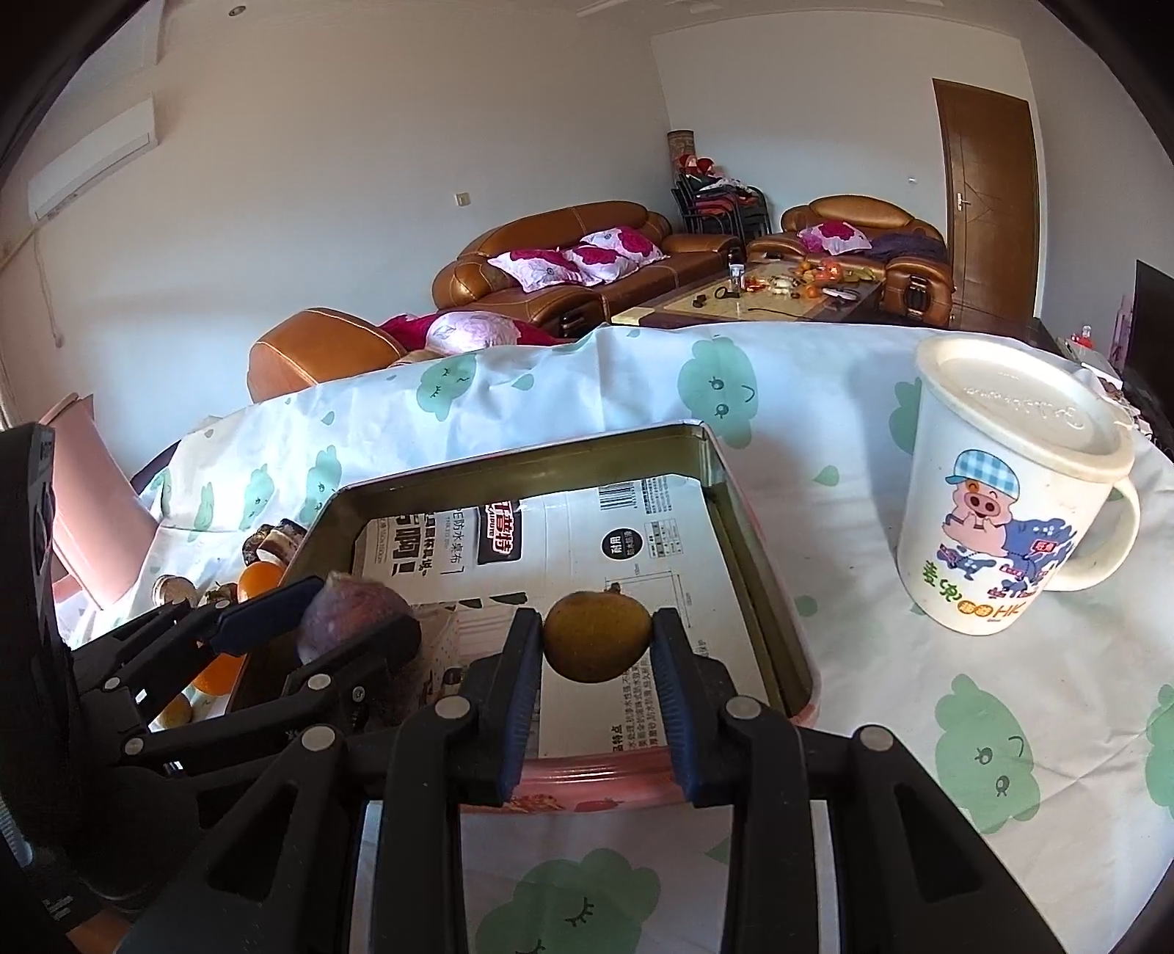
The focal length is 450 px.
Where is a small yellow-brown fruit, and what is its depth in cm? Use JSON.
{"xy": [593, 634], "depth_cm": 10.9}
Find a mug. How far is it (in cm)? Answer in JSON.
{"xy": [972, 564], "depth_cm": 11.6}
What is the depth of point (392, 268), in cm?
215.5
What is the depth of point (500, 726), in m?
0.07
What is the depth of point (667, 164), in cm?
334.6
